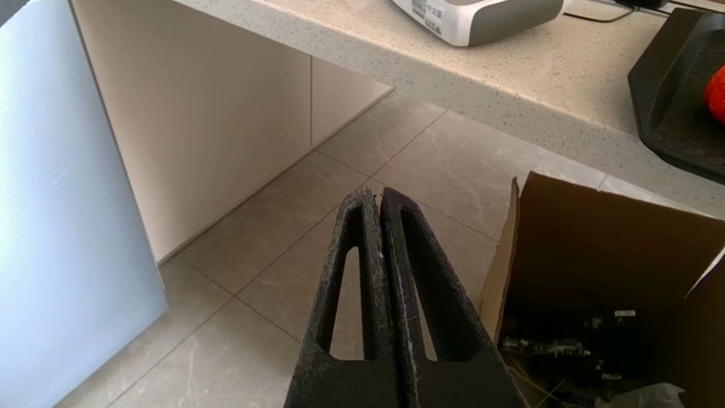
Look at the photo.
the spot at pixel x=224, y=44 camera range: 42.9 in
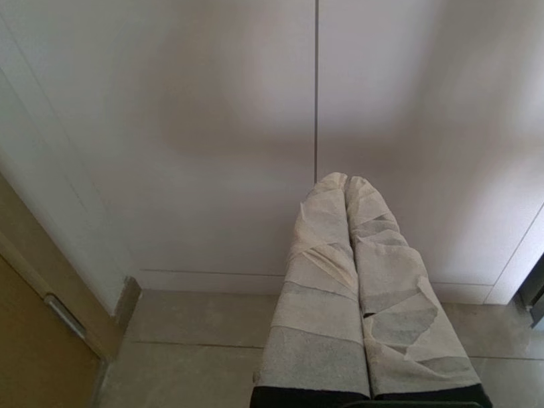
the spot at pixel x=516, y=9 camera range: 21.9 in
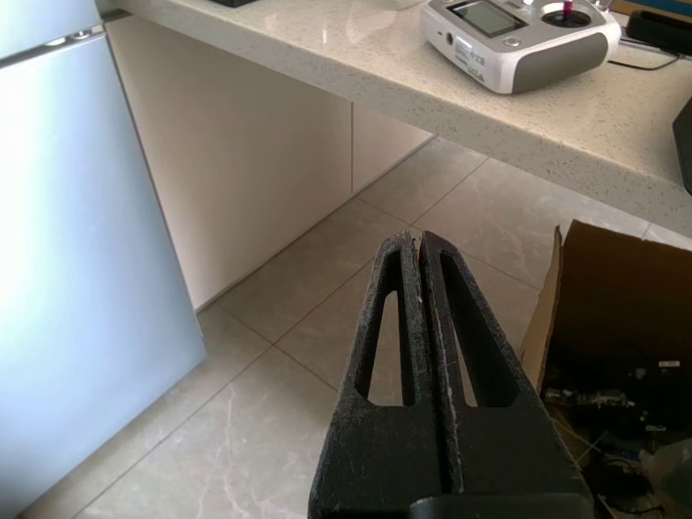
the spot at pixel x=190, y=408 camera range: 46.6 in
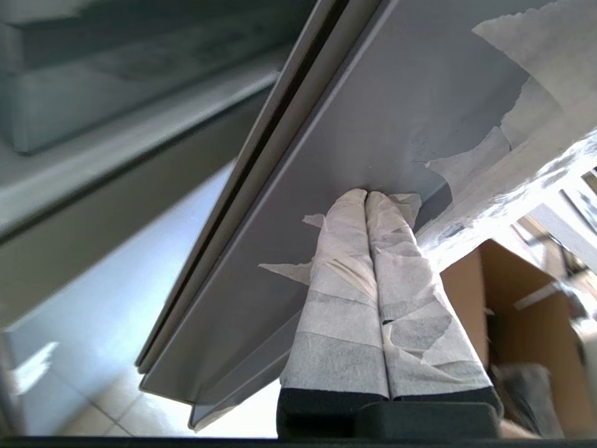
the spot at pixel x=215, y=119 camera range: 20.5 in
